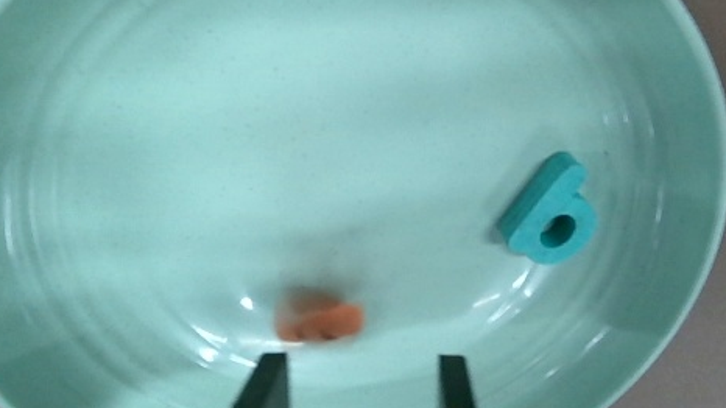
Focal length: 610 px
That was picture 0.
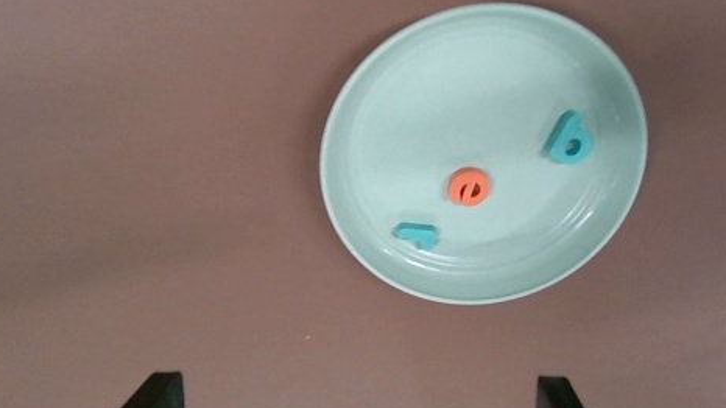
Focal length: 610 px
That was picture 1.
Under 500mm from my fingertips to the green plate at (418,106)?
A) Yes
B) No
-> A
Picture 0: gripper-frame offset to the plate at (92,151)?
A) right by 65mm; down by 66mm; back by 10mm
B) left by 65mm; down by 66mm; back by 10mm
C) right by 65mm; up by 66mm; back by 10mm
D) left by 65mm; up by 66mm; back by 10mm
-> D
